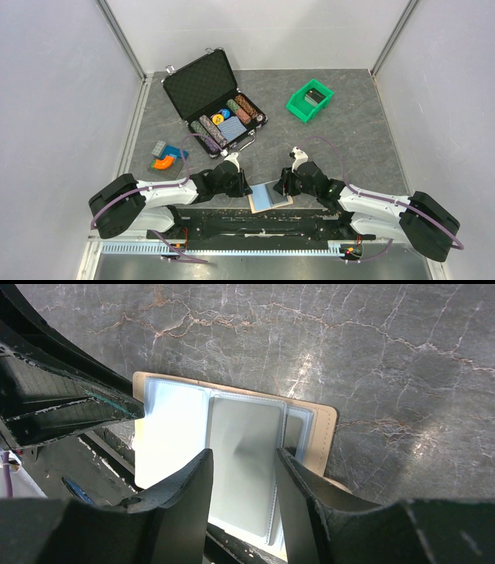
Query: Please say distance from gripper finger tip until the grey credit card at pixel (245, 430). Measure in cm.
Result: about 2.1cm
